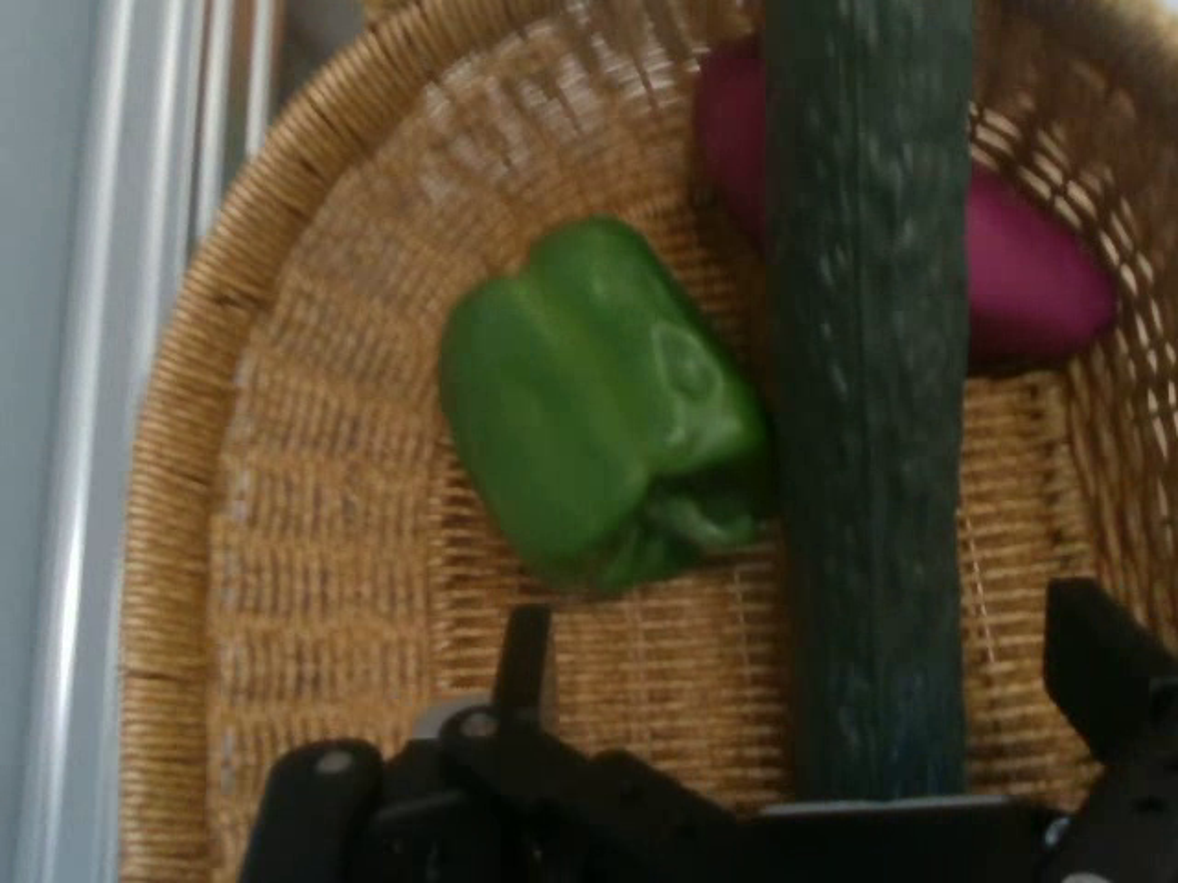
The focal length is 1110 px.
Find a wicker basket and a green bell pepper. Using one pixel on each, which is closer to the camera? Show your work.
Wicker basket: at (321, 578), depth ≈ 28.2 cm
Green bell pepper: at (612, 431), depth ≈ 23.2 cm
Comparison: 23.2 < 28.2
Closer: green bell pepper
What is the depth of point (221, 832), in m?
0.259
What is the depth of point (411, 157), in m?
0.279
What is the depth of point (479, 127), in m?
0.280
